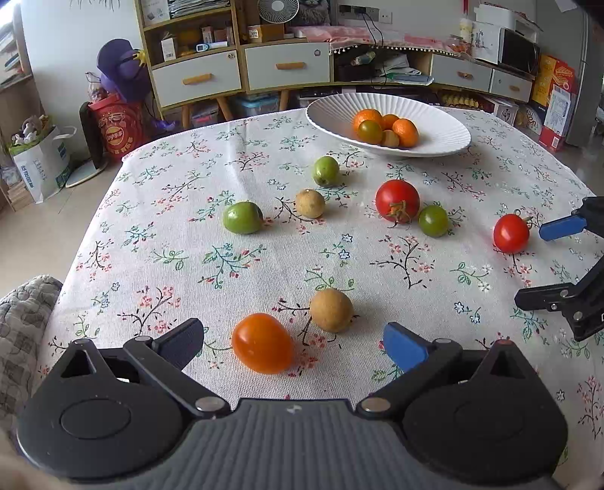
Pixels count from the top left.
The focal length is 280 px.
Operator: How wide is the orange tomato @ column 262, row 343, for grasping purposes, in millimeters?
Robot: 37 millimeters
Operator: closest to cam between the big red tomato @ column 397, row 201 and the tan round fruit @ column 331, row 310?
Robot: the tan round fruit
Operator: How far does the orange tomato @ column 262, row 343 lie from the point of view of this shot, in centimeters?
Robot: 14.3 centimeters
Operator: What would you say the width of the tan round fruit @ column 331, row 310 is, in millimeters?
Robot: 27 millimeters
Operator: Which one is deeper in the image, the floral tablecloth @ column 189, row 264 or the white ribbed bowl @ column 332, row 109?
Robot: the white ribbed bowl
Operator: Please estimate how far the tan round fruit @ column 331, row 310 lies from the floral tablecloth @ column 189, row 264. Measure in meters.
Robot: 0.121 meters
